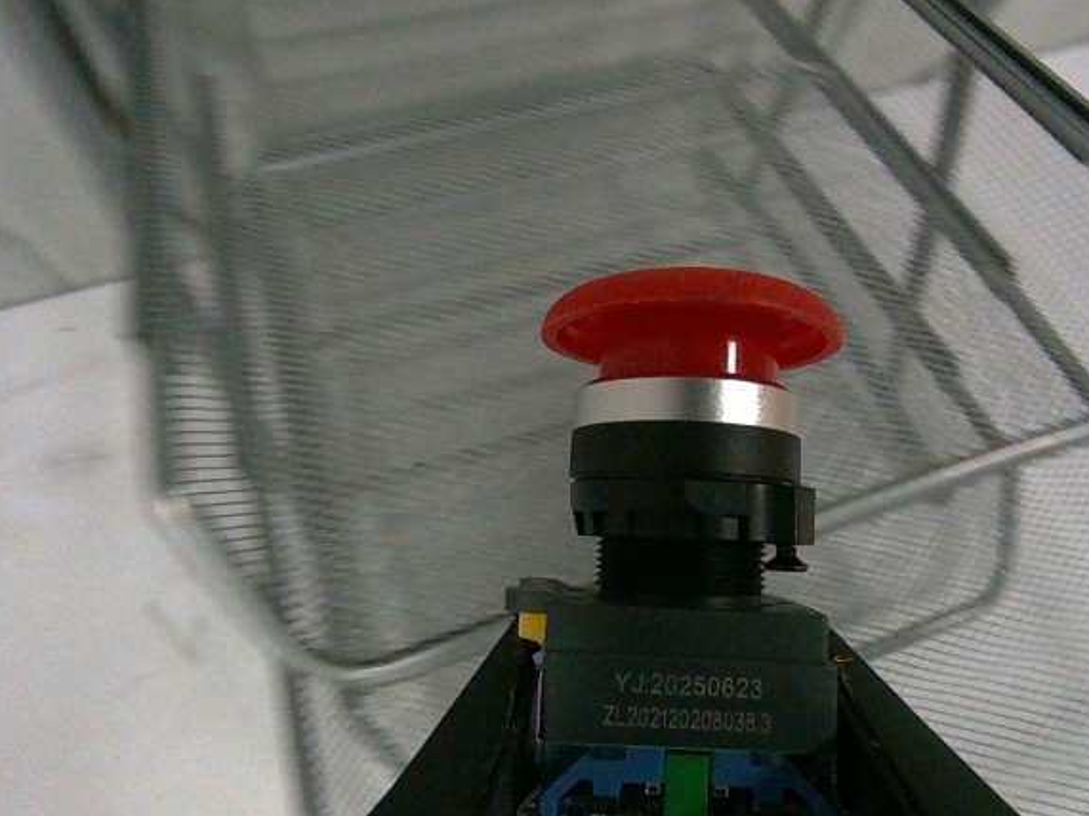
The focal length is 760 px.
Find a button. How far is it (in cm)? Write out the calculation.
Pixel: (687, 338)
Edge pixels: (544, 321), (842, 328)
Span in the image = √((842 − 544)² + (328 − 321)²) = 298 px
True span ≈ 3.5 cm
Depth = focal length × true span / span in the image = 760 × 3.5 / 298 = 8.9 cm
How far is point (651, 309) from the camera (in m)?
0.083
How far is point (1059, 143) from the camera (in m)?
0.221
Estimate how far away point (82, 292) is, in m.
0.415
